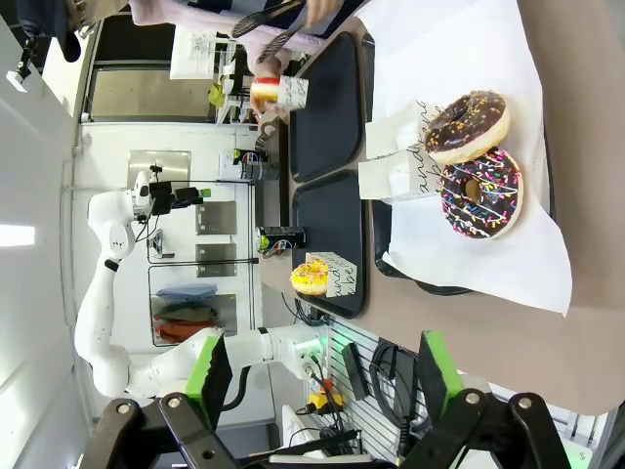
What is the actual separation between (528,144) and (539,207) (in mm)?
62

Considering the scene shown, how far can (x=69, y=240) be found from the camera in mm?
2702

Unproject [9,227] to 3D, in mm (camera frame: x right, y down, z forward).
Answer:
(-1991, -95, 1700)

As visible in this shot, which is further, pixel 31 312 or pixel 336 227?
pixel 31 312

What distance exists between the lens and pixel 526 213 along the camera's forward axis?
28.3cm

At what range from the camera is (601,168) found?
223 millimetres

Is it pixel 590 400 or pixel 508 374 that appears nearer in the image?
pixel 590 400

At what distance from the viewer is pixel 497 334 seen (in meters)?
0.34

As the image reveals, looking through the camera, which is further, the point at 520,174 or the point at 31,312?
the point at 31,312

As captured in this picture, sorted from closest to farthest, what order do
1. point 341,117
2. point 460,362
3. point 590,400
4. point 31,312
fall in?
1. point 590,400
2. point 460,362
3. point 341,117
4. point 31,312

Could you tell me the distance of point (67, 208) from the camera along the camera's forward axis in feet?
8.64

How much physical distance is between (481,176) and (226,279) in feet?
10.08

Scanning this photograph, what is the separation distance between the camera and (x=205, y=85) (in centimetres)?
308.9

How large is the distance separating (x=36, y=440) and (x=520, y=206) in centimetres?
296.8

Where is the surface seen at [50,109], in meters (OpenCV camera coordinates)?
(-2.085, -1.044, 2.113)

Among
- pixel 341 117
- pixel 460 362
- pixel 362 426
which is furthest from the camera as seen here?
pixel 362 426

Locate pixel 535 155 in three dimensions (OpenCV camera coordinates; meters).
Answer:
(0.202, -0.078, 0.271)

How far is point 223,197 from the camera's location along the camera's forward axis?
10.582 feet

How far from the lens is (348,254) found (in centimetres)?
62.6

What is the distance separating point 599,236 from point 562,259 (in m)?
0.04

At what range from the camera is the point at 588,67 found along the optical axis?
21.7cm

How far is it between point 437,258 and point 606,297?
20.8cm

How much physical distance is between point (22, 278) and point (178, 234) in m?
1.48
